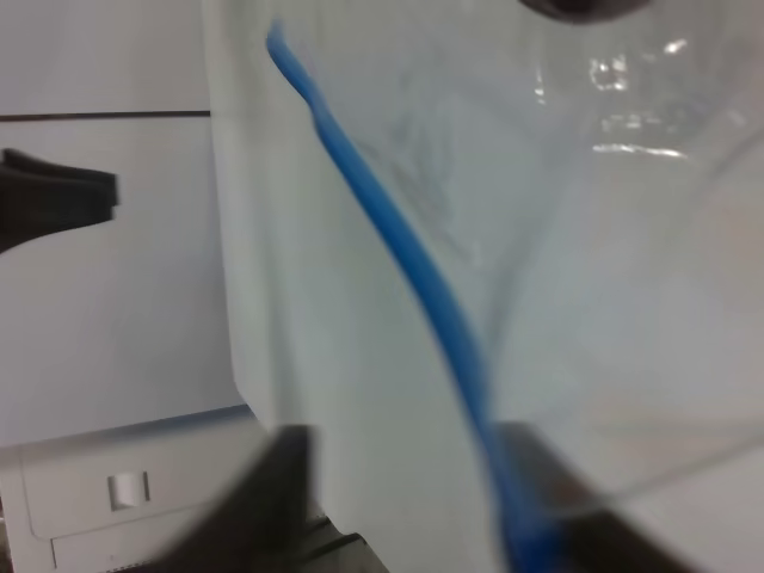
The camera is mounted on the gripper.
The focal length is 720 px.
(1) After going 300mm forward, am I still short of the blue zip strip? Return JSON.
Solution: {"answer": false}
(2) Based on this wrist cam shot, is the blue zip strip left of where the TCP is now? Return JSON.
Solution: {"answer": false}
